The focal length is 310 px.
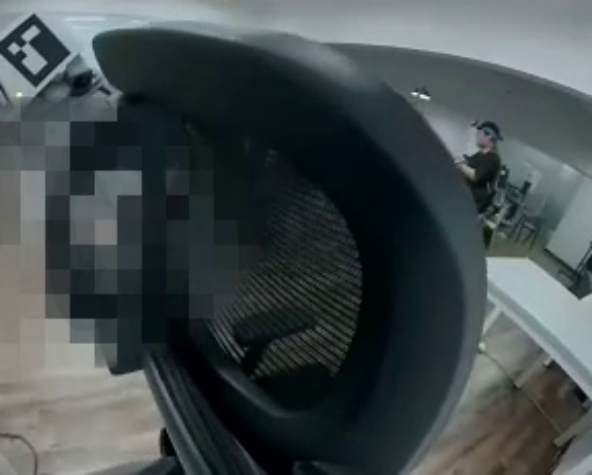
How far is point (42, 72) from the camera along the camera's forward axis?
8.70 inches

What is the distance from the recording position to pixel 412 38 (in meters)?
3.70

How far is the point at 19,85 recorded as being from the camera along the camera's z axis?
0.676 ft

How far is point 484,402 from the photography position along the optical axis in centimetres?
179.4

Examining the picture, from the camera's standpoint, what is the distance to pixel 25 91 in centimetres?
21.1
